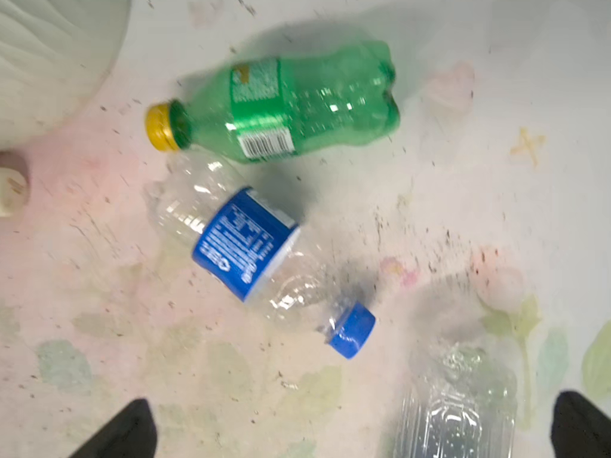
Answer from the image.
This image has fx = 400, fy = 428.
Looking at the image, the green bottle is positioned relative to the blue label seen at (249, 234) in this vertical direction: up.
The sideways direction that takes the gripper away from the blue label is right.
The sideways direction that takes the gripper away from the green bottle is right.
